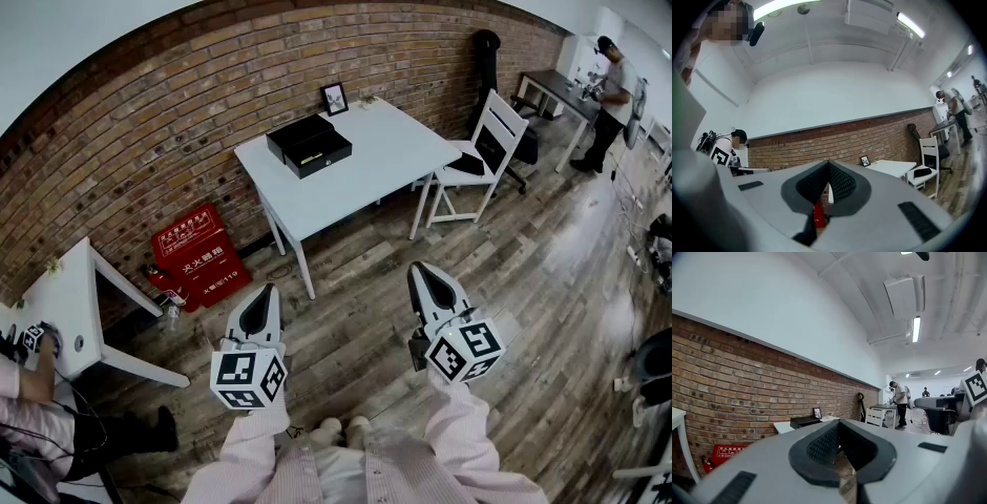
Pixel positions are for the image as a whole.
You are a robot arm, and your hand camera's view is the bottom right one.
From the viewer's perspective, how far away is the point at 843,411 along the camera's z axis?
152.9cm

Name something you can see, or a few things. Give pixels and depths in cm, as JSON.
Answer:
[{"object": "box", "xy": [803, 422], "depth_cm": 71.8}]

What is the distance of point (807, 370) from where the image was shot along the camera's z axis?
107.7 cm

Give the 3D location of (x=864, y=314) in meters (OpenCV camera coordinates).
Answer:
(0.911, -1.696, 1.926)

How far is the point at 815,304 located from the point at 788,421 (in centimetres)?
151.5

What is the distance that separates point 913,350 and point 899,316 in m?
2.395

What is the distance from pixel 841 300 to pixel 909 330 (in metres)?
1.984

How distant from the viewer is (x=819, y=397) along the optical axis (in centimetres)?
118.3

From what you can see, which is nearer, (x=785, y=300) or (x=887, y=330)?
(x=785, y=300)

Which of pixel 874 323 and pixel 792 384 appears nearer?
pixel 792 384

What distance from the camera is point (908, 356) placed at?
2.868 m

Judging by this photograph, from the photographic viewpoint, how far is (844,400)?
1.585m

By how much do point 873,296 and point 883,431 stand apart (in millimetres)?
2481

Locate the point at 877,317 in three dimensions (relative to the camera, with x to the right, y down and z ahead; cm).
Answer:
(132.6, -168.8, 197.2)

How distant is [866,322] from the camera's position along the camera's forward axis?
221.7cm

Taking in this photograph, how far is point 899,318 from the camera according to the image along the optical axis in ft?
4.660

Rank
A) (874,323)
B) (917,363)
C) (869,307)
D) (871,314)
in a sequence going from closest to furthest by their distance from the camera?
(869,307) < (871,314) < (874,323) < (917,363)

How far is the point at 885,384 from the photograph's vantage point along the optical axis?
3598 mm
